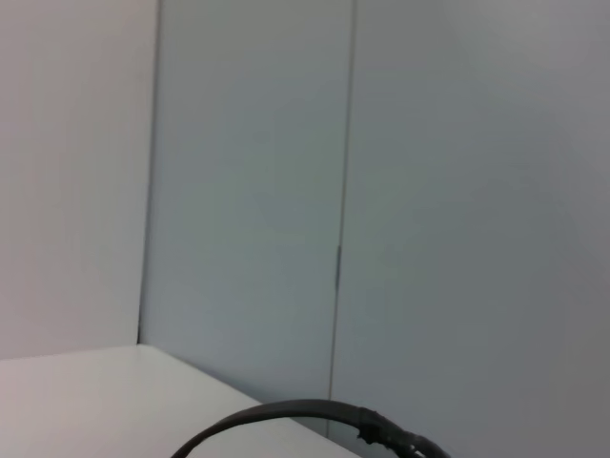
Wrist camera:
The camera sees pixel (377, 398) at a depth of 59.6 cm.
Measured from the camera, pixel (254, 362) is 73.5 cm away.
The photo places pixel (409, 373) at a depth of 56.7 cm.
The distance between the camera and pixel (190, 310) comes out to 83.1 cm.
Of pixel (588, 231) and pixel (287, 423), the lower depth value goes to pixel (588, 231).
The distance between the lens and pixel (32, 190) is 78.5 cm.
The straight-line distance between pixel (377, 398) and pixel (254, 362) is 19.7 cm.
